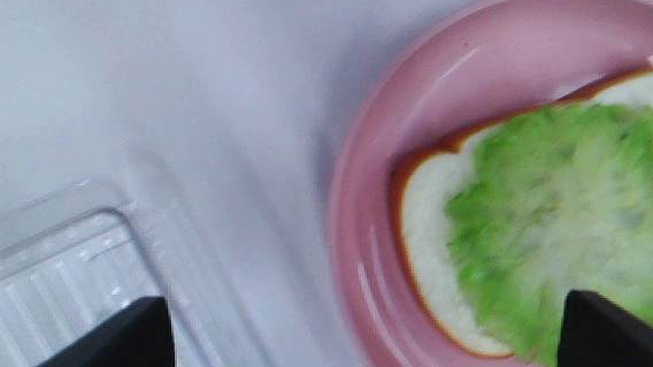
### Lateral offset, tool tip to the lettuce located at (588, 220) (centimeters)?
Right 9.2 cm

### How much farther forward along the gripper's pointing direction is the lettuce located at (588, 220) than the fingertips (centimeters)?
10.8 cm

